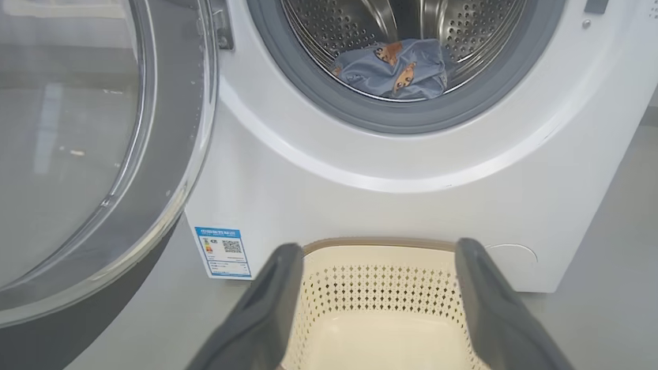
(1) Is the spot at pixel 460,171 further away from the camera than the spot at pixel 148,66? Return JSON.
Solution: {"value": true}
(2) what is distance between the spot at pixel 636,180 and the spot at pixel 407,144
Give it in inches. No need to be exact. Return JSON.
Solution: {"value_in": 30}
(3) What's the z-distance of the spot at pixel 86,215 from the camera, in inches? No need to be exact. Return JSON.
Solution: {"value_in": 12}
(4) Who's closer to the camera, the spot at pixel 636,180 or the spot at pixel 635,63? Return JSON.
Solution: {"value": "spot at pixel 635,63"}
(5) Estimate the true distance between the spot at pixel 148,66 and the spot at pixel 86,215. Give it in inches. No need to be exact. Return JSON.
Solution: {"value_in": 5}
